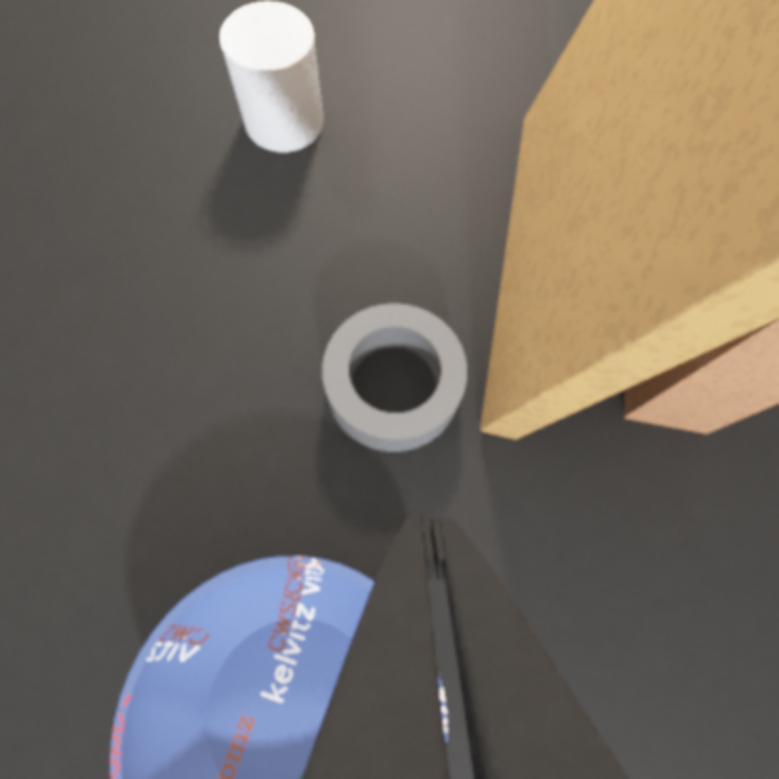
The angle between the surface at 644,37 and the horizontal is 79 degrees.
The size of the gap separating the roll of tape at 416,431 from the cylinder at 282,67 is 9.1 cm.
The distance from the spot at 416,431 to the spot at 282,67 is 14.1 cm.
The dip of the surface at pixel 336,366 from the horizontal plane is 0 degrees.
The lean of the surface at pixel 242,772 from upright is 90 degrees.
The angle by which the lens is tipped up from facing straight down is 19 degrees.
